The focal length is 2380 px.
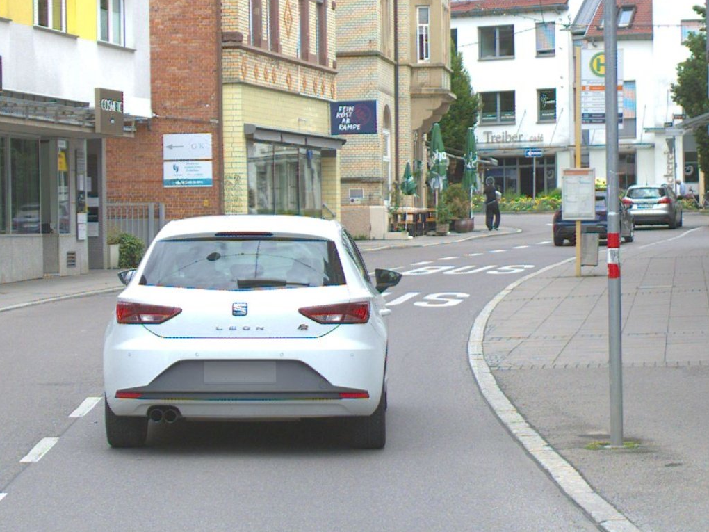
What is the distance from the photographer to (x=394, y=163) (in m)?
71.9

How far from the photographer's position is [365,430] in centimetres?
1423

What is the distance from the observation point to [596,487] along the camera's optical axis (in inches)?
510

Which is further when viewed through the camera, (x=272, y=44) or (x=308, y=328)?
(x=272, y=44)

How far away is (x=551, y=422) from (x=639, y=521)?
464 cm

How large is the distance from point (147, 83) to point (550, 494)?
3584 centimetres

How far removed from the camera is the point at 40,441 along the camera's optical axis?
15.4 meters

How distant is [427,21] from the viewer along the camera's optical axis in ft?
250

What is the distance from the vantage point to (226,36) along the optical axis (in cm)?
5635

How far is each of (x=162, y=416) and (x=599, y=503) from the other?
2.81 metres

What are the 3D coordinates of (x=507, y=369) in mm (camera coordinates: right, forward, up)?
(1367, 21310, -917)

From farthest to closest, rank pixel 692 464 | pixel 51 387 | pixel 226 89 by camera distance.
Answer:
pixel 226 89, pixel 51 387, pixel 692 464

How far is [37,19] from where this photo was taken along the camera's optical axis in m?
41.3

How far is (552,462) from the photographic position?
555 inches

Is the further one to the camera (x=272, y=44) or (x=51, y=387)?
(x=272, y=44)

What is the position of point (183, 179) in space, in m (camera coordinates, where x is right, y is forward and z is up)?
(-4.09, 56.71, 2.05)

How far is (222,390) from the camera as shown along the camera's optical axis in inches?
537

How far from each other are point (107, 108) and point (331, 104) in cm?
2090

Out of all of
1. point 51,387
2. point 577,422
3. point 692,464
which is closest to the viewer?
point 692,464

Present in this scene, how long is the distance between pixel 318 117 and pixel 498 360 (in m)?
38.9

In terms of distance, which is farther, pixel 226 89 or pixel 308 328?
pixel 226 89

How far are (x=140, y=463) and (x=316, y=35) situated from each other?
158 ft

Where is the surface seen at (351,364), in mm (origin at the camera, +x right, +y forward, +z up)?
(-19, 13677, -564)
